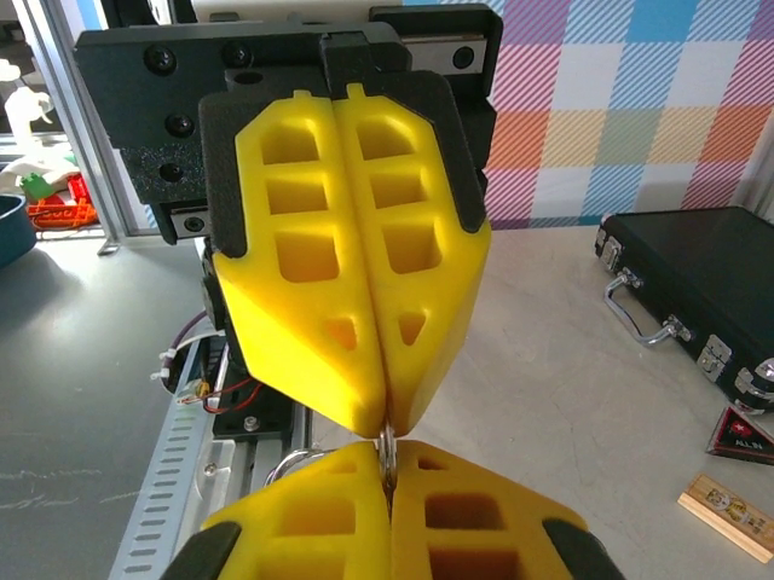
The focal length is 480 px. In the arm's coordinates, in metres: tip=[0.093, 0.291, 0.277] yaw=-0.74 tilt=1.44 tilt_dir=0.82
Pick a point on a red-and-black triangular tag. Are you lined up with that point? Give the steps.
Red-and-black triangular tag: at (738, 438)
Where the gripper would land, going straight down: (388, 470)
Offset right in the image ≈ 0.309 m
Offset up in the image ≈ 0.208 m
Image right, in the arm's axes = (cos(yaw), sin(yaw)) = (cos(-0.74), sin(-0.74)) = (0.738, -0.674)
Image up, in the arm's axes = (-sin(yaw), cos(yaw)) = (0.674, 0.738)
Move = offset right * image right + offset up * image up = 0.309 * (0.738, -0.674) + 0.208 * (0.674, 0.738) = (0.368, -0.055) m
New position = tip + move = (0.093, 0.291) + (0.368, -0.055) = (0.461, 0.236) m
Length of the move = sqrt(0.368^2 + (-0.055)^2) = 0.372 m
Lined up (within 0.02 m)? 0.372 >= 0.02, so no
